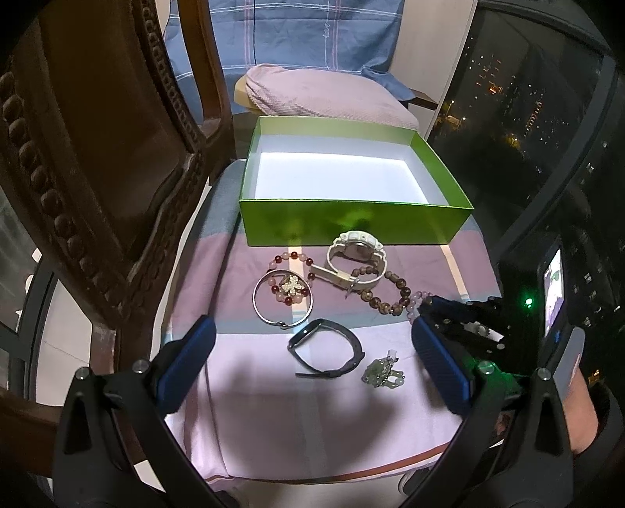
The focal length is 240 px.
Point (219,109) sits 25.9 centimetres from the camera.
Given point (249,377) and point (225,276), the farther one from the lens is point (225,276).
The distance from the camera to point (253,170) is 31.3 centimetres.
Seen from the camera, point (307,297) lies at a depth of 24.1 centimetres.
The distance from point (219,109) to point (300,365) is 31.3 centimetres.
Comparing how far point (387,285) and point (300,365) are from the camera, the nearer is point (300,365).
